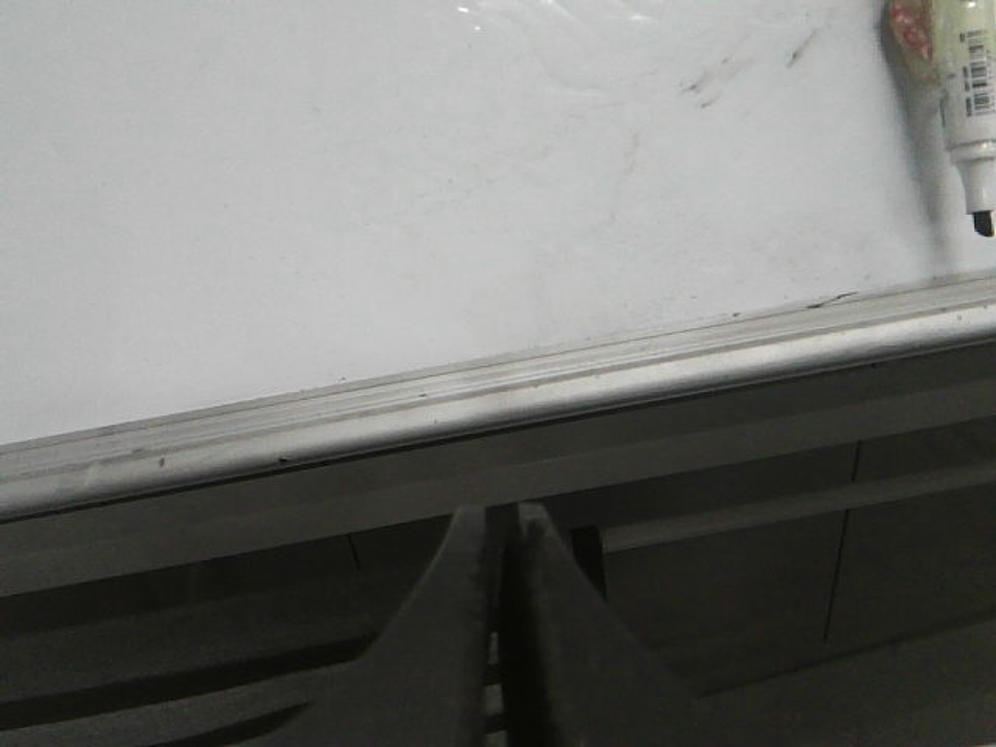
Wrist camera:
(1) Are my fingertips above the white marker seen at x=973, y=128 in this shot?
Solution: No.
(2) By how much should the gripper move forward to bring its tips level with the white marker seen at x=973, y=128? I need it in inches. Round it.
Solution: 5 inches.
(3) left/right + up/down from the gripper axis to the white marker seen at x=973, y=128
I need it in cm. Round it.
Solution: Right: 13 centimeters / up: 5 centimeters.
